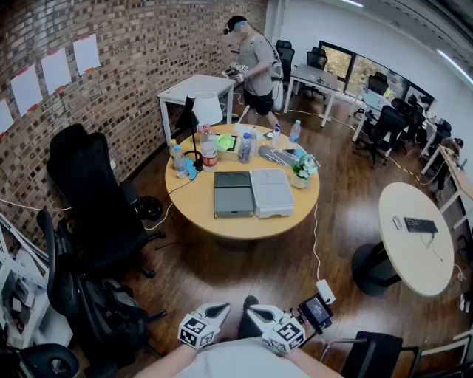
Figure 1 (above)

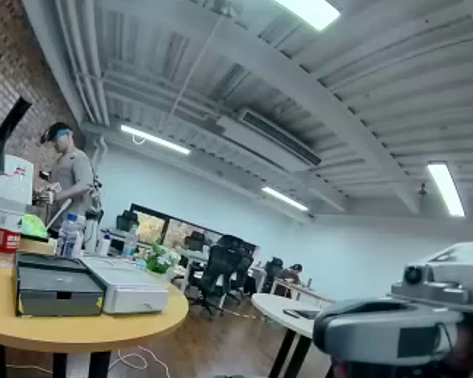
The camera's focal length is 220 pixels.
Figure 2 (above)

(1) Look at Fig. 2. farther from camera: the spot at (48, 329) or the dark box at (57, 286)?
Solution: The dark box at (57, 286)
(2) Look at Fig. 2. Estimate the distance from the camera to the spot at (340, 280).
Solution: 382 cm
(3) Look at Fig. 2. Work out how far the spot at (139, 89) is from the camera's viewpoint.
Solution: 259 cm
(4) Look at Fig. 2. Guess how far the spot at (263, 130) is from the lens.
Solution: 282 cm
